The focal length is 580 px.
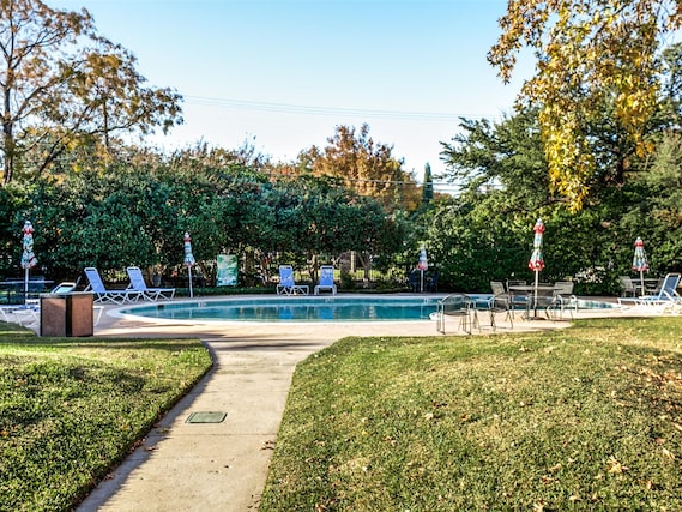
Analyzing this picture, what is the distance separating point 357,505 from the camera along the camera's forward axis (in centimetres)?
301

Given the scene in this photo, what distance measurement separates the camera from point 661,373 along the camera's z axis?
504cm

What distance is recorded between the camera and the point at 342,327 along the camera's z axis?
10439mm

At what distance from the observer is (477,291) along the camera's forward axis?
65.1 ft

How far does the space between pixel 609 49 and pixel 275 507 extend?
5847 millimetres

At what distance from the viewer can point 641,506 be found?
2820 mm

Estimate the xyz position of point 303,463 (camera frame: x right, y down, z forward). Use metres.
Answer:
(-0.23, 1.31, 3.63)

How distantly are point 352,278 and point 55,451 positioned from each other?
61.2ft

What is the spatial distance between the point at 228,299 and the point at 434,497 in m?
15.2

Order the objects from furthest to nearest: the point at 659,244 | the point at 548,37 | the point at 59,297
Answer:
the point at 659,244, the point at 59,297, the point at 548,37

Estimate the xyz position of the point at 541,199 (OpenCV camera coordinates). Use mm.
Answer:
(6966, -1960, 19880)

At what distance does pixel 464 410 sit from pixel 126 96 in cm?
2378

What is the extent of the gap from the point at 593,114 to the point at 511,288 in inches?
227

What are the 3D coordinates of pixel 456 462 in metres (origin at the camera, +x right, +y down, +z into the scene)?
(0.69, 1.24, 3.44)

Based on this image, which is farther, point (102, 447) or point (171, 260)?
point (171, 260)

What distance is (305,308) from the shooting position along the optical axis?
16.5 m

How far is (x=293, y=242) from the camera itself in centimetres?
2068

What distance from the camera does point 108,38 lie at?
942 inches

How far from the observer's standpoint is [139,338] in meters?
8.99

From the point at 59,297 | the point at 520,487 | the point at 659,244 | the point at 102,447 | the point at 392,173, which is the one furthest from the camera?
the point at 392,173

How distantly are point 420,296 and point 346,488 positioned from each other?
593 inches

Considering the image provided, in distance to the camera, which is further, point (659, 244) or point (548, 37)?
point (659, 244)

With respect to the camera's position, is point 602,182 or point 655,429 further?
point 602,182
